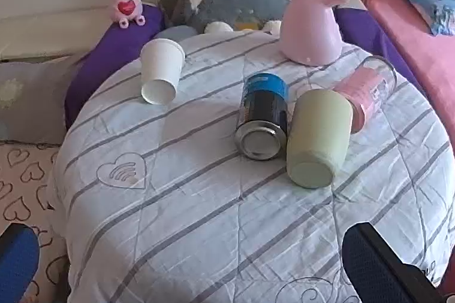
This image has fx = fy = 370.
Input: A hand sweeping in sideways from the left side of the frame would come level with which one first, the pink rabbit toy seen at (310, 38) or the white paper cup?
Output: the white paper cup
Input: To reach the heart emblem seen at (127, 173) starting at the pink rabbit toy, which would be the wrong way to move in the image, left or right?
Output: right
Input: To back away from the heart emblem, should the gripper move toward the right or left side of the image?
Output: right
